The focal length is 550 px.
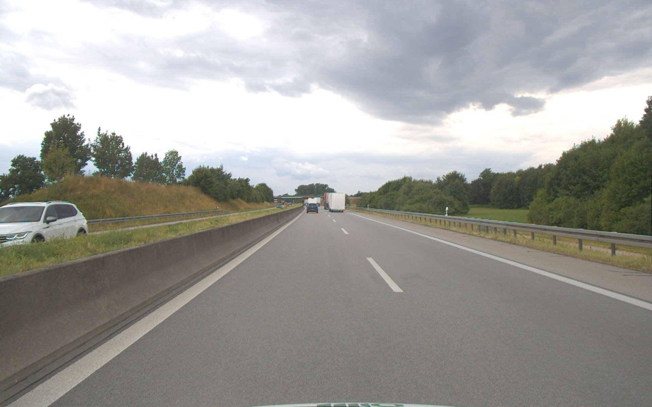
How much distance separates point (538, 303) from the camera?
849 cm

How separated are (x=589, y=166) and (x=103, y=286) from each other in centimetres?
8037

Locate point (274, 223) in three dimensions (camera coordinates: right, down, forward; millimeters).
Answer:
(-3371, 1332, 32802)

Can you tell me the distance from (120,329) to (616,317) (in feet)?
21.3

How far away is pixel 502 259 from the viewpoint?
49.3 ft

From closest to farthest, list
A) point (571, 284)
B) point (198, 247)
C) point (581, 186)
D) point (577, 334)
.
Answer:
1. point (577, 334)
2. point (571, 284)
3. point (198, 247)
4. point (581, 186)

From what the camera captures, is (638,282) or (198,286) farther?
(638,282)

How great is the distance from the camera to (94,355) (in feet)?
17.7

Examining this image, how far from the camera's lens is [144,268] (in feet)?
28.3

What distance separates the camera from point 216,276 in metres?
11.5

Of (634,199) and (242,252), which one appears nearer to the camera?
(242,252)

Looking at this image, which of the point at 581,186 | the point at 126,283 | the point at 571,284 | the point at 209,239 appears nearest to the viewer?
the point at 126,283

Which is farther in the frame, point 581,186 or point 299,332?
point 581,186

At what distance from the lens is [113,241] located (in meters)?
9.32

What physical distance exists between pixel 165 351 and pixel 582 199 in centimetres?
7433

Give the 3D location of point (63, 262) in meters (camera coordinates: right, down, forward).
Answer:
(-3.32, 0.73, 6.80)

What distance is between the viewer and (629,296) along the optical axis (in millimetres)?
9154

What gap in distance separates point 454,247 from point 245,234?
750 cm

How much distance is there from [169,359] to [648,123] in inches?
2817

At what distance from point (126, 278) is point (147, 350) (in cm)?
226

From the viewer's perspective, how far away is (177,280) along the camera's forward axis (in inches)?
388

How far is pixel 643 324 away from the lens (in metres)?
6.96

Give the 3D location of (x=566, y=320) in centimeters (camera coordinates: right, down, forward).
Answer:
(311, 151, 725)
